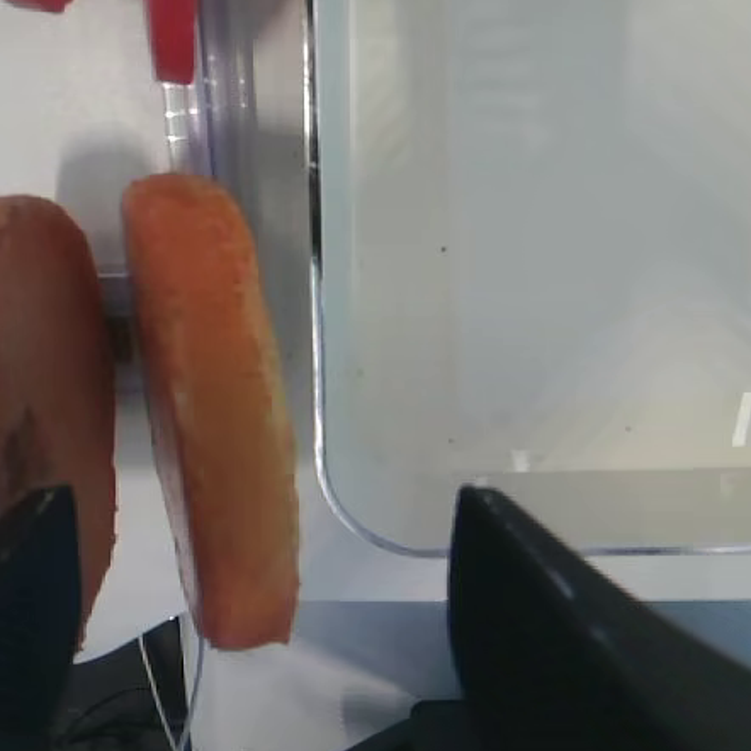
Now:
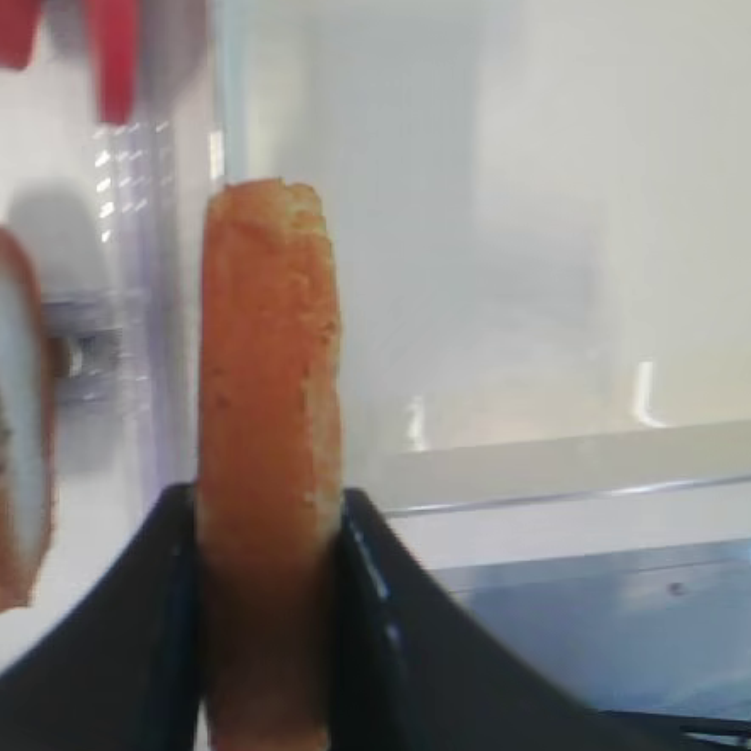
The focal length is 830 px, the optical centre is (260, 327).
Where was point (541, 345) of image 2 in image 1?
[690, 353]
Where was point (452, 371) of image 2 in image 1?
[575, 376]
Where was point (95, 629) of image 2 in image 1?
on the gripper
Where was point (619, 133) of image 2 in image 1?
out of view
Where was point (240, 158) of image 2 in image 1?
[334, 115]
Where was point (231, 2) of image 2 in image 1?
out of view
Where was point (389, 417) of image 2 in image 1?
[494, 424]
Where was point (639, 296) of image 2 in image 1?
out of view
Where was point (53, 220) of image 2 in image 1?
[111, 180]
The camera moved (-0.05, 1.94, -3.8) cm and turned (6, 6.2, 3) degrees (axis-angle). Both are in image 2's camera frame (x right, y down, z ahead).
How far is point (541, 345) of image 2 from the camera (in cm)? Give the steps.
Match in image 1: (690, 353)
Lens distortion: small
With the camera's turn undone = (690, 353) rotated by (-6, -6.2, -3) degrees = (587, 418)
Shift in y = 418 − 345 = 73 px
Pixels from centre = 418 − 327 = 91 px
Depth = (focal length × move down − pixels from centre × move ahead) / shift = (830 × 1.94 − 91 × (-3.8)) / 73 = (1610.2 − (-345.8)) / 73 = 1956 / 73 = 26.8 cm
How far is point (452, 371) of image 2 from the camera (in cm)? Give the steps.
Match in image 1: (575, 376)
Lens distortion: small
With the camera's turn undone = (575, 376) rotated by (-6, -6.2, -3) degrees = (483, 447)
Shift in y = 447 − 371 = 76 px
Pixels from centre = 447 − 327 = 120 px
Depth = (focal length × move down − pixels from centre × move ahead) / shift = (830 × 1.94 − 120 × (-3.8)) / 76 = (1610.2 − (-456)) / 76 = 2066.2 / 76 = 27.2 cm
